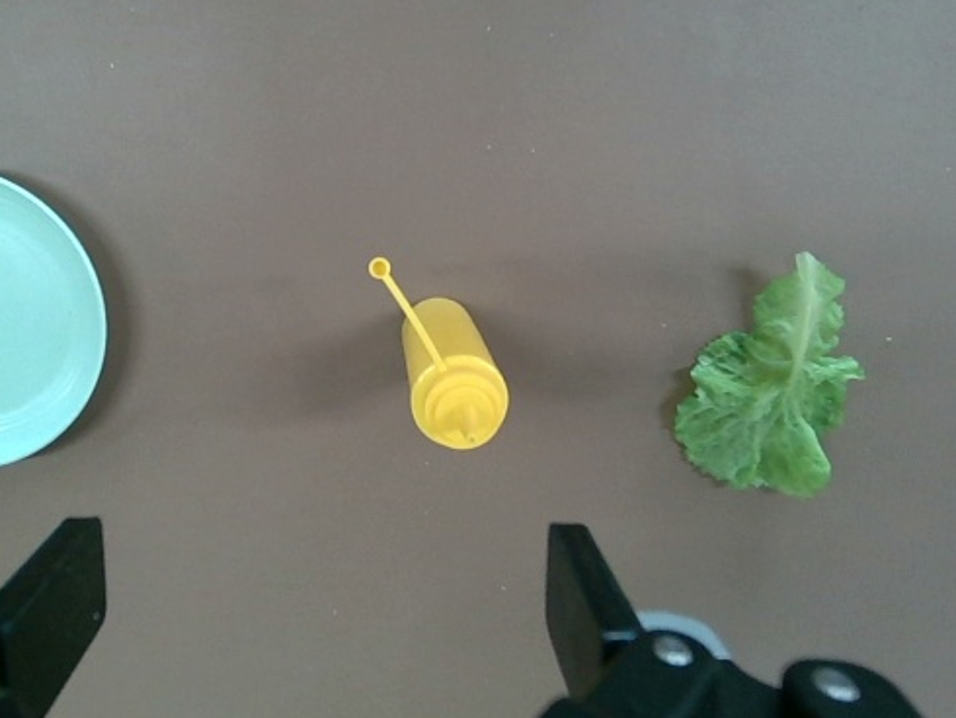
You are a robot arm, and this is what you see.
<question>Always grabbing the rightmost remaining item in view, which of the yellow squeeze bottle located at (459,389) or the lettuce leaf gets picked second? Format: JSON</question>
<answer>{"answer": "the yellow squeeze bottle"}</answer>
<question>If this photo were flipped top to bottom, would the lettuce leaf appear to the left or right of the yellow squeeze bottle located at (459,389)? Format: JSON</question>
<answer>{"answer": "right"}</answer>
